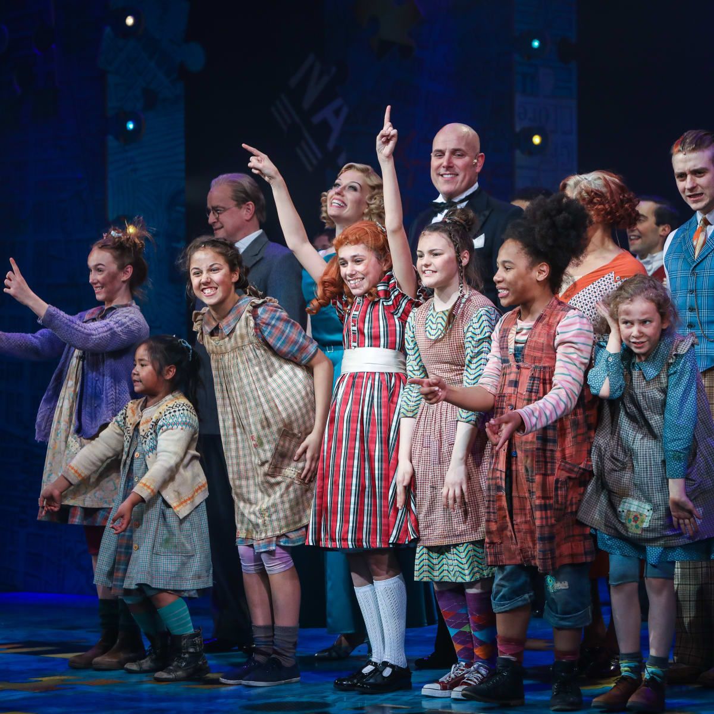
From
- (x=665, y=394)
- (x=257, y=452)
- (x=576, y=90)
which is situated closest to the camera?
(x=665, y=394)

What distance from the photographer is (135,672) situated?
317 inches

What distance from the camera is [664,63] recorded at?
1086 cm

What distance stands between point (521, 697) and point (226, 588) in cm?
292

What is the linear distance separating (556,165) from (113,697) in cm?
553

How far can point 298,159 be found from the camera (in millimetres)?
12281

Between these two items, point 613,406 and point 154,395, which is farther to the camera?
point 154,395

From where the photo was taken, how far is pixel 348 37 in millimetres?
12398

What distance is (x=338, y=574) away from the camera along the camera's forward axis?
29.1ft

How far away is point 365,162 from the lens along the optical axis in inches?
485

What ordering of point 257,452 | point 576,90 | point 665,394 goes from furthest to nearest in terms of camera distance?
1. point 576,90
2. point 257,452
3. point 665,394

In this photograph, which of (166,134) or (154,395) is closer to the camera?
(154,395)

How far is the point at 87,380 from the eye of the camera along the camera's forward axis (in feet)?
29.5

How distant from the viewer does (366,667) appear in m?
7.24

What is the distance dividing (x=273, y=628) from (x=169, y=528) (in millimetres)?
531

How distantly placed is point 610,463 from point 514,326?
0.58m

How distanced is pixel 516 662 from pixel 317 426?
61.0 inches

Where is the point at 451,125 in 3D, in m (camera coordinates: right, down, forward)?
(0.36, -0.88, 8.45)

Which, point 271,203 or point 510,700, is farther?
point 271,203

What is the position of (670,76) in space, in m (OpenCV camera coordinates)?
(1.53, -1.36, 10.81)

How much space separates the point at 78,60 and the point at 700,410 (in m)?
6.79

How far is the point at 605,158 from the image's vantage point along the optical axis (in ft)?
37.0

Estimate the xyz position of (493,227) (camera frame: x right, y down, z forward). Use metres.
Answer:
(0.50, -0.47, 8.12)
